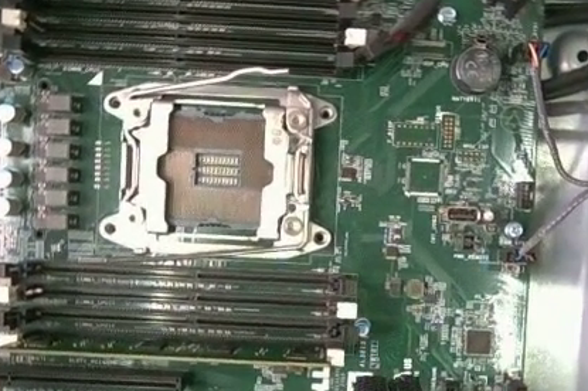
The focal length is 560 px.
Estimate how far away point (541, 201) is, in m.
0.26
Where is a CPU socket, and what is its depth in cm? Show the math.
Pixel: (216, 183)
Endpoints: (122, 165), (310, 174)
Apparent size = sqrt((310 - 122)**2 + (174 - 165)**2) = 188 px
Real size ~ 8.4 cm
Distance = focal length * real size / apparent size = 560 * 8.4 / 188 = 25.0 cm
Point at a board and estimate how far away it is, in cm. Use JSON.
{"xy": [414, 149], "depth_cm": 25.3}
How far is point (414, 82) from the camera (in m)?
0.25
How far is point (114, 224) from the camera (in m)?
0.25
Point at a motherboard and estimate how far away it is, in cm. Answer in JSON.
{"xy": [187, 218], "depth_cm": 24.9}
